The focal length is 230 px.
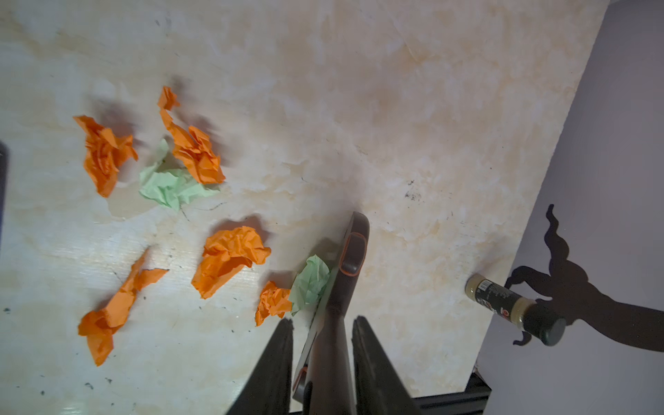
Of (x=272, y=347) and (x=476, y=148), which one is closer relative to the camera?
(x=272, y=347)

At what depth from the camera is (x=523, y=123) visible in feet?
1.143

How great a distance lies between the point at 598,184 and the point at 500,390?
39.1cm

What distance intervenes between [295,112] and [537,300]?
1.734 feet

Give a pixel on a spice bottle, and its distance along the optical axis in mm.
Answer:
(514, 311), 309 mm

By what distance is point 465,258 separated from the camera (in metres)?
0.360

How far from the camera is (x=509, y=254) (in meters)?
0.398

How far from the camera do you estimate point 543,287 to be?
0.422m

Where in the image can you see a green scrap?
(311, 282)

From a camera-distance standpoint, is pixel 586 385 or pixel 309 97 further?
pixel 586 385

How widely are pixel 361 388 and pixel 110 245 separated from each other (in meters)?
0.230

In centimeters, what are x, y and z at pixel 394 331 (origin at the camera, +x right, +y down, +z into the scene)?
(10.3, 18.1, 33.6)

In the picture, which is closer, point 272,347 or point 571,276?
point 272,347

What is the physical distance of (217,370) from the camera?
25.2 centimetres

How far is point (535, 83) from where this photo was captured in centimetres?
34.2

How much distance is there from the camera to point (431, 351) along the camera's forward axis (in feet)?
1.225

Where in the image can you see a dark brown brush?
[350,258]

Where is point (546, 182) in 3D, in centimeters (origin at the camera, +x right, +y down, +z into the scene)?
(43.1, -2.7, 44.7)

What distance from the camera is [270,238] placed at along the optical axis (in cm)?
24.6

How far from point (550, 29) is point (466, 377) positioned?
0.543m
